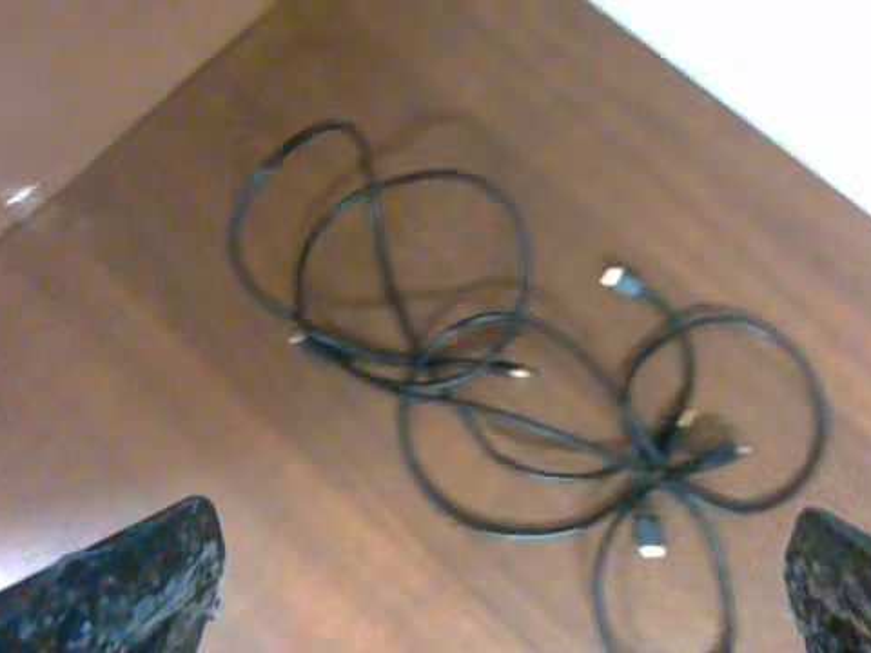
Prompt: Could you work out how far sideways the hand has to go to line up with the metal-tipped plug near (x=617, y=278)?
Response: 76 mm to the right.

Prompt: Along the direction of approach, how far does the metal-tipped plug near (x=617, y=278) lie ahead of the tips?
Response: 346 mm.

